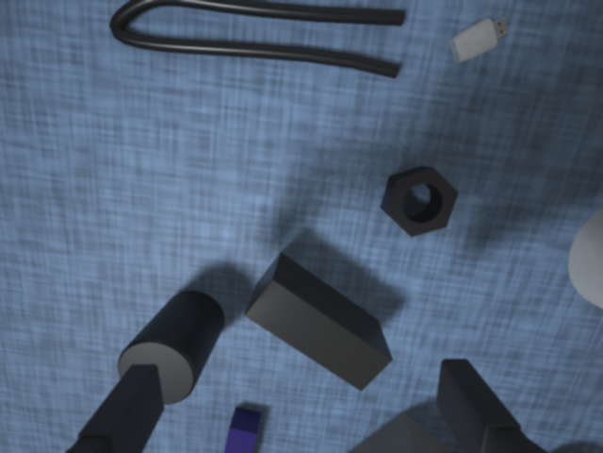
quick q: the surface at [445, 253] farther from cam than the block located at [319, 323]? (Y/N)
=> Y
Looking at this photo, what's the depth of the nut located at [434, 207], in centimeters? A rough figure will do.
=> Close to 16 centimeters.
Let me know the depth of the cylinder located at [177, 343]. In centimeters, please. A rough figure will do.
=> Depth: 14 centimeters.
The plug located at [478, 39] further away than the surface at [131, 147]? (Y/N)
=> N
So how far away from us is the surface at [126, 208] in this picture, in centimeters? A rough figure will do.
=> The surface at [126, 208] sits about 18 centimeters away.
